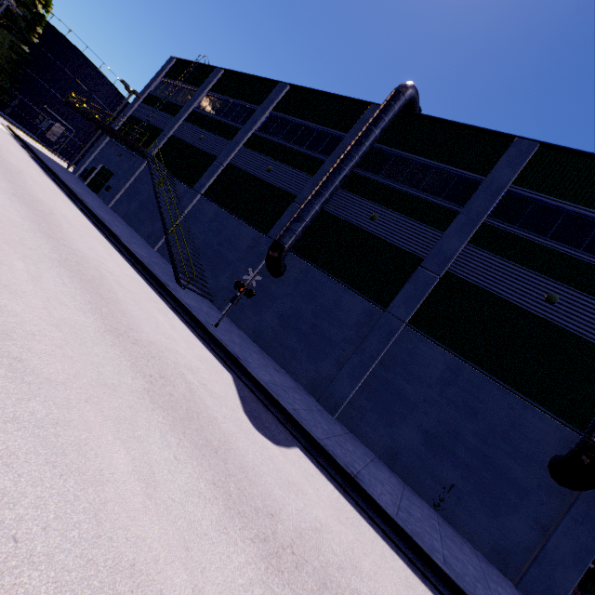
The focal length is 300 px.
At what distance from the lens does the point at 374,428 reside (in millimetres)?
11773

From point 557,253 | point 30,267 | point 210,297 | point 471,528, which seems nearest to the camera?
point 30,267

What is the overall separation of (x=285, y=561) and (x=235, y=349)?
25.2 ft

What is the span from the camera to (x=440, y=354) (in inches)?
465

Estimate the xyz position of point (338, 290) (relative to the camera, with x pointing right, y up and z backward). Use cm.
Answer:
(200, 34, -1436)

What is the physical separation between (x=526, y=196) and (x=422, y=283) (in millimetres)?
5745

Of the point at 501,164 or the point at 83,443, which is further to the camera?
the point at 501,164

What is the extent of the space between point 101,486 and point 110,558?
72 cm

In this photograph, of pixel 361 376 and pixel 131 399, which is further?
pixel 361 376

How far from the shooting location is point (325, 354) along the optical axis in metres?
13.5

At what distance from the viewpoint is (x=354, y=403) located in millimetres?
12359

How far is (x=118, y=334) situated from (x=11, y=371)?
278 cm

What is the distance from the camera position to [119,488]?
125 inches

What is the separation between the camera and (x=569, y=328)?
10.6m

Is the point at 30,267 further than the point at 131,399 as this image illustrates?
Yes

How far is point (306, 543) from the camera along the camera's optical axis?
450 cm

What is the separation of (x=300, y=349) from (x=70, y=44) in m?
50.1

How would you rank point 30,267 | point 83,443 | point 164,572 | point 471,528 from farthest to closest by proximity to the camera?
point 471,528, point 30,267, point 83,443, point 164,572

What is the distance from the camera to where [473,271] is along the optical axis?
12.4 metres

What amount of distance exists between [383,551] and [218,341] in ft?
24.0

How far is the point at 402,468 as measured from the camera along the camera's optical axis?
1098 cm

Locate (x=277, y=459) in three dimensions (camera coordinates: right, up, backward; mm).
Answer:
(-419, -3404, -6242)

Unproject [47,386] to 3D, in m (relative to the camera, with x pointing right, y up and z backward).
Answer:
(-3.14, -1.12, -3.74)
